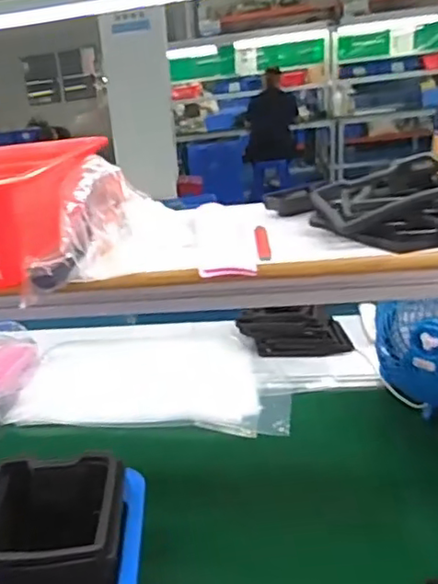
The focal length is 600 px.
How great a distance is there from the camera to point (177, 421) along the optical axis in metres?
1.047

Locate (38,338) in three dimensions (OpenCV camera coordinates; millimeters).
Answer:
(-423, 113, 1330)

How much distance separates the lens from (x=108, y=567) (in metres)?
0.554

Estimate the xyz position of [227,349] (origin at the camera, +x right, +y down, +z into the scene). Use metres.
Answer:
(0.009, 0.130, 1.292)

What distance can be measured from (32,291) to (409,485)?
802mm

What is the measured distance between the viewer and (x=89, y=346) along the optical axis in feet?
4.417

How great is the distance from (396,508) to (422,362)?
0.322 meters

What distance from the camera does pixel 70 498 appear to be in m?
0.658

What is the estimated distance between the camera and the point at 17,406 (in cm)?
110.3

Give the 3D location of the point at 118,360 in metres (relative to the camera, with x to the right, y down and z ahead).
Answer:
(-0.229, 0.155, 1.293)

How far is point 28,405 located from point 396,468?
0.691 m

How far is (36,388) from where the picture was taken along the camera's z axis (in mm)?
1168

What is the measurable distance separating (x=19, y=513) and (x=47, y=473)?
5.4 centimetres

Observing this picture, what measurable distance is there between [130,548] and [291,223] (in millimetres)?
431

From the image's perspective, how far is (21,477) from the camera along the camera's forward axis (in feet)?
2.141

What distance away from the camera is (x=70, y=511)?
0.654 meters

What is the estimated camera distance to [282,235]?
732 millimetres
